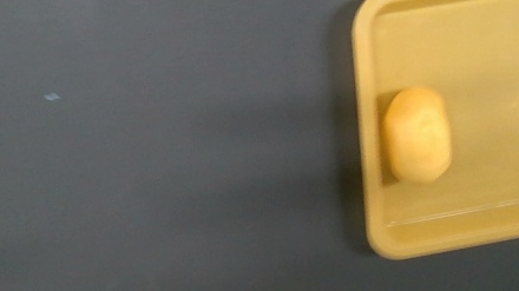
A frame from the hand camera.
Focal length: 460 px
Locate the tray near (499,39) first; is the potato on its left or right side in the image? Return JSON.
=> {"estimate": "left"}
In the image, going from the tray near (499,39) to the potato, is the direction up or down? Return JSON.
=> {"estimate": "down"}
